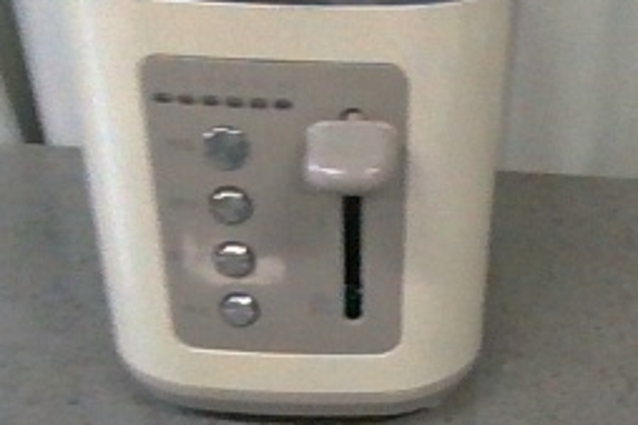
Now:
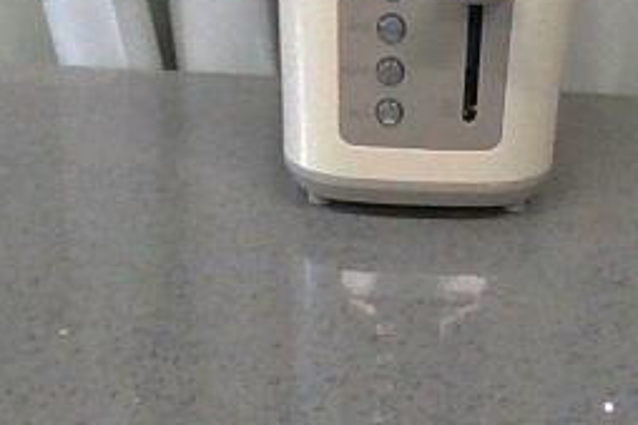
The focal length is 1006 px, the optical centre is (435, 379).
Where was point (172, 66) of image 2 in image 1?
[33, 136]
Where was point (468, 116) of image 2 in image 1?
[350, 314]
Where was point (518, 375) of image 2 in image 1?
out of view
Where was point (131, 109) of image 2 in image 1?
out of view
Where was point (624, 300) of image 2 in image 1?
out of view
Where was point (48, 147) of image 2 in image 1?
out of view
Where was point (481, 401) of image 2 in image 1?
out of view
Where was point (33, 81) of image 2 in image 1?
out of view
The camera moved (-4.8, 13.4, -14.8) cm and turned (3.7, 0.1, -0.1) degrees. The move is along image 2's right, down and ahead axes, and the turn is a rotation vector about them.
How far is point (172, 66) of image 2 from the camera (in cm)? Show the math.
In image 1: (33, 136)
Lens distortion: small
Without the rotation = (33, 136) rotated by (-3.7, -0.1, 0.1) degrees = (37, 203)
Disparity in y = 203 - 66 = 137 px
Pixels from centre = 203 - 379 = -176 px
Depth = (focal length × move down - pixels from centre × move ahead) / disparity = (1006 × 13.4 - (-176) × (-14.8)) / 137 = (13480.4 - 2604.8) / 137 = 10875.6 / 137 = 79.4 cm
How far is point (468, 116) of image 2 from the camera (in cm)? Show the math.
In image 1: (350, 314)
Lens distortion: small
Without the rotation = (350, 314) rotated by (-3.7, -0.1, 0.1) degrees = (348, 379)
Disparity in y = 379 - 116 = 263 px
Pixels from centre = 379 - 379 = 0 px
Depth = (focal length × move down - pixels from centre × move ahead) / disparity = (1006 × 13.4 - 0 × (-14.8)) / 263 = (13480.4 - 0) / 263 = 13480.4 / 263 = 51.3 cm
